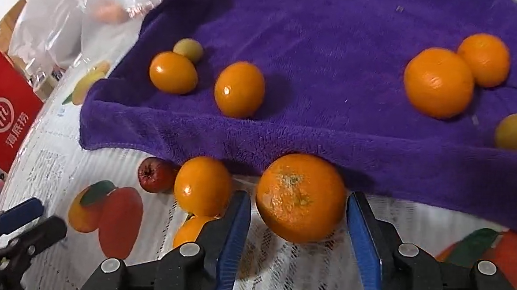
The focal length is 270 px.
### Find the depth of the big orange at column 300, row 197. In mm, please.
107 millimeters

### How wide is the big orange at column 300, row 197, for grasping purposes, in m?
0.04 meters

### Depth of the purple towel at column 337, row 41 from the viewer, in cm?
20 centimeters

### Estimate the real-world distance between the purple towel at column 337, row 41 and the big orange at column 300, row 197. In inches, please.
5 inches

